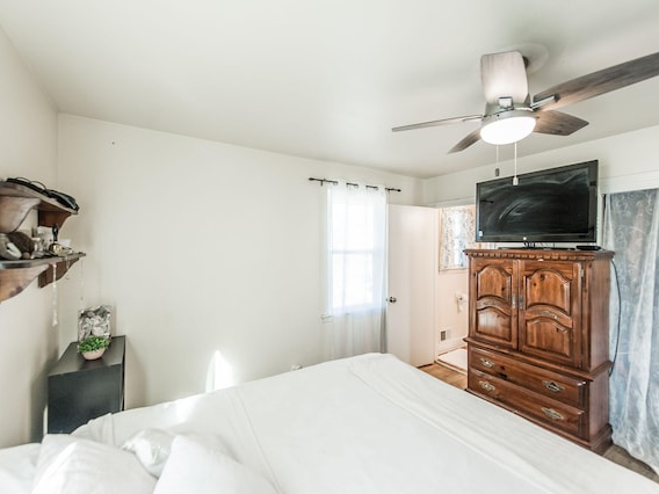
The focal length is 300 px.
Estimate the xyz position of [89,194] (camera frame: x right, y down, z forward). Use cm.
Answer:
(-174, -38, 220)

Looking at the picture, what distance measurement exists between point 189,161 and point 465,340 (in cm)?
303

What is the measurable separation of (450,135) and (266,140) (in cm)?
154

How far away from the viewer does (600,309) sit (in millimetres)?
2222

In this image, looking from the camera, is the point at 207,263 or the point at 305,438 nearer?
the point at 305,438

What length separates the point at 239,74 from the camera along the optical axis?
1579 millimetres

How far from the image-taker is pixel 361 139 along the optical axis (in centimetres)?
250

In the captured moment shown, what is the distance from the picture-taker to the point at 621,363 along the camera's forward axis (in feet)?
7.64

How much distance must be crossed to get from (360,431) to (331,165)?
2.56 metres

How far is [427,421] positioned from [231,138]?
97.6 inches

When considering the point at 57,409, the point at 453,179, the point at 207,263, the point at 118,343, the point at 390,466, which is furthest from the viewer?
the point at 453,179

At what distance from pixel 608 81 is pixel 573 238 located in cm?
156

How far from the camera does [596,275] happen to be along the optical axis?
2.15 m

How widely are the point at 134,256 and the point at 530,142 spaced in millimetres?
3408

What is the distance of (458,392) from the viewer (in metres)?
1.72

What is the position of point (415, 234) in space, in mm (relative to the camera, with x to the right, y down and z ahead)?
(1077, -150, 3650)

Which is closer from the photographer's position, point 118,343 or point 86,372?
point 86,372

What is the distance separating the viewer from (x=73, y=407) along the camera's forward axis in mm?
1697

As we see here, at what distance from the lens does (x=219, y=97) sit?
1.84 metres

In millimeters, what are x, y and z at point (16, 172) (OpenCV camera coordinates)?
(-1512, -362, 1472)

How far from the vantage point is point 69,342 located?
214 centimetres

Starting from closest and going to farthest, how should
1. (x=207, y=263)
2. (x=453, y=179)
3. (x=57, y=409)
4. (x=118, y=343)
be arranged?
(x=57, y=409) → (x=118, y=343) → (x=207, y=263) → (x=453, y=179)

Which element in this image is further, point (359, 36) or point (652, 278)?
point (652, 278)
